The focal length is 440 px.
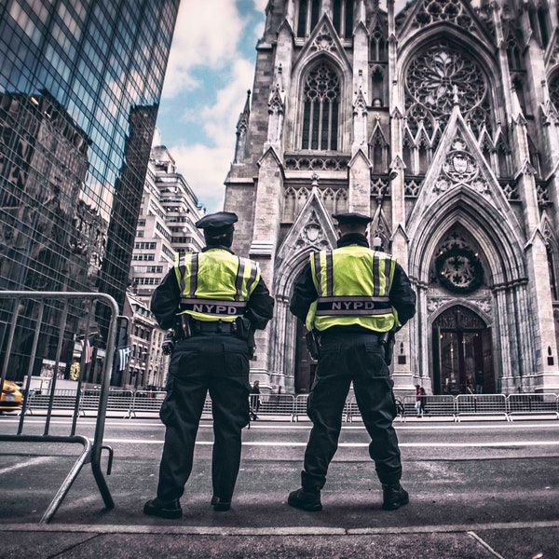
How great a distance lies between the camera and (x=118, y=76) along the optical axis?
141ft

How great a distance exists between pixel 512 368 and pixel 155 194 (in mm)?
61813

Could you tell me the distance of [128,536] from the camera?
2162 mm

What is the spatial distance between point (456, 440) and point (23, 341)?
5972mm

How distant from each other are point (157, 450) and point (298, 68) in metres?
23.2

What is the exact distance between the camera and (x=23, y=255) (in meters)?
31.8

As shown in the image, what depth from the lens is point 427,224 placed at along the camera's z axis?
21.0 meters

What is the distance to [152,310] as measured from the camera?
3516 mm

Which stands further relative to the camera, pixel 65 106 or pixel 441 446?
pixel 65 106

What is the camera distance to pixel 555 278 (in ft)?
68.4

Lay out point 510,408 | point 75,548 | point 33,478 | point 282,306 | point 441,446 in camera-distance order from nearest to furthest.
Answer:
point 75,548 → point 33,478 → point 441,446 → point 510,408 → point 282,306

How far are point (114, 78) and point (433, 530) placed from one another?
48.0 m

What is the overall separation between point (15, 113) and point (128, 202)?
17487 millimetres

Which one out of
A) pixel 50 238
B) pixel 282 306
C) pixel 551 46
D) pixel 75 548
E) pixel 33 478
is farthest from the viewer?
pixel 50 238

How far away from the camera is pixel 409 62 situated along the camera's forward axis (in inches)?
1004

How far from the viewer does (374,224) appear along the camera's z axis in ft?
69.6

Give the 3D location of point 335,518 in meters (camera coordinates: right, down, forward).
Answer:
(0.34, 1.46, 2.70)

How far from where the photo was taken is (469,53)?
25.5 metres

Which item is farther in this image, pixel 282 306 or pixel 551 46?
pixel 551 46

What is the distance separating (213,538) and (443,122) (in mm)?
25969

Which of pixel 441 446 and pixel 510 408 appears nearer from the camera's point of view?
pixel 441 446

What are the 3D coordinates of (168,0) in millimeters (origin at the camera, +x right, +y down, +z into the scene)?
(-12974, -32516, 51656)

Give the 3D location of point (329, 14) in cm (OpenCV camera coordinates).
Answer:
(287, -1524, 2548)
